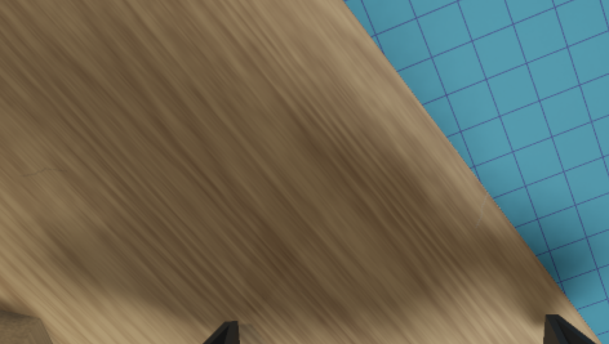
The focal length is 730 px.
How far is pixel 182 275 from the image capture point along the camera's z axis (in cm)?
18.5

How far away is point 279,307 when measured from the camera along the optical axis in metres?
0.187

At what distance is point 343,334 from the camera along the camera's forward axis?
189 mm

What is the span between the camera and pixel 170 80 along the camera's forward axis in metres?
0.165

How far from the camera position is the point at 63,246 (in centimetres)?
18.3

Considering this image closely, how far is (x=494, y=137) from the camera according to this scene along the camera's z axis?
0.167 m

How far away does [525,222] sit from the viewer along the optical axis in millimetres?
175

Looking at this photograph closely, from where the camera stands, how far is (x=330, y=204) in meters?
0.175
